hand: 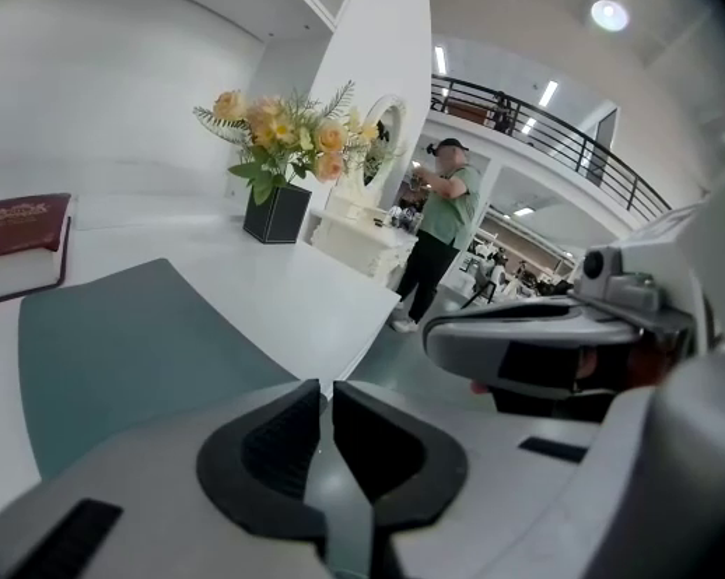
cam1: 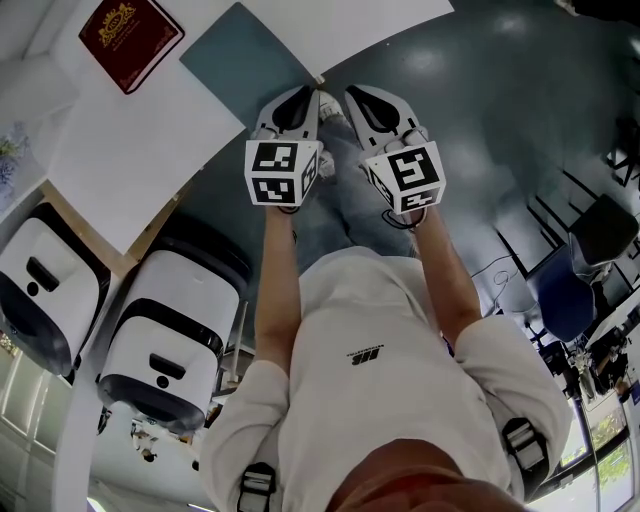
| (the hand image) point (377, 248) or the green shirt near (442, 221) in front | point (377, 248) |
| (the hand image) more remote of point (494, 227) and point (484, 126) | point (494, 227) |
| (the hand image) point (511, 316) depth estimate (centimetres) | 11 |
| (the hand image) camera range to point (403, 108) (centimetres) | 118 |
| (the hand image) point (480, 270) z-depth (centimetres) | 285 |
